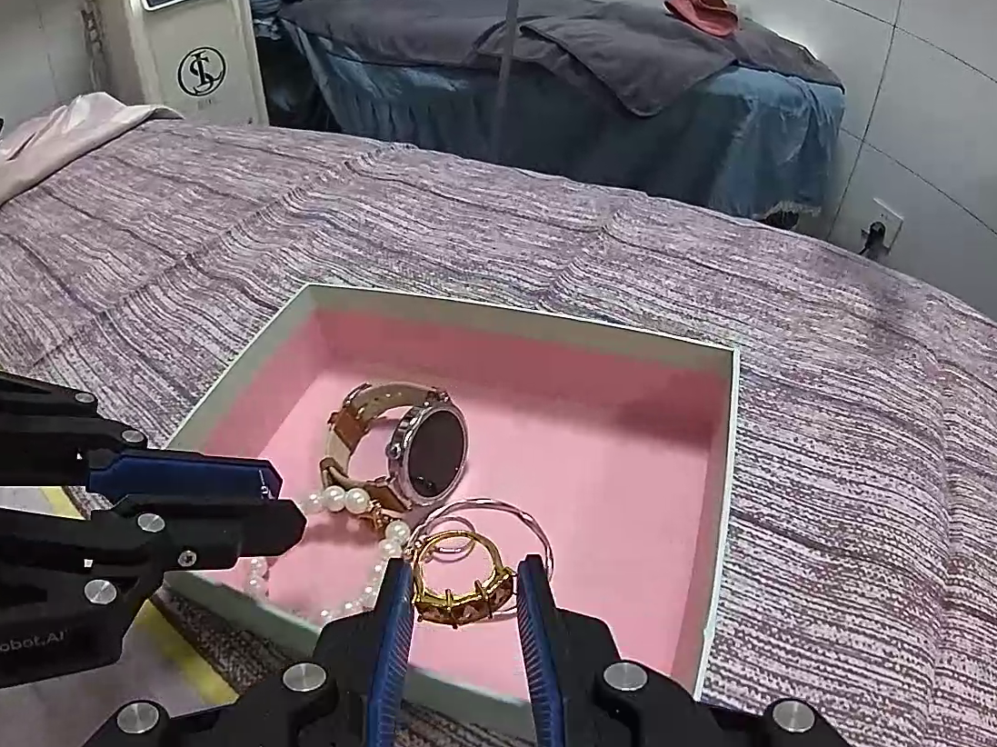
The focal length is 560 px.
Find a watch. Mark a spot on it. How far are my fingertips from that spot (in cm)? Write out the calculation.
Where the fingertips would meet: at (473, 583), depth ~ 12.9 cm
Watch: at (425, 451), depth ~ 20.9 cm
Ahead = object depth - fingertip depth = 20.9 - 12.9 = 8.0 cm
Right of the fingertips ~ -1.7 cm
Down from the fingertips ~ -2.9 cm
Distance = sqrt(ahead**2 + right**2 + down**2) = sqrt(8.0**2 + (-1.7)**2 + (-2.9)**2) = 8.7 cm
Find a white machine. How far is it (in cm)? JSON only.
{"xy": [168, 4], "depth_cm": 89.0}
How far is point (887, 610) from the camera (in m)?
0.160
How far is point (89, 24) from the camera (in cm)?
91.9
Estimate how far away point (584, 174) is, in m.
0.791
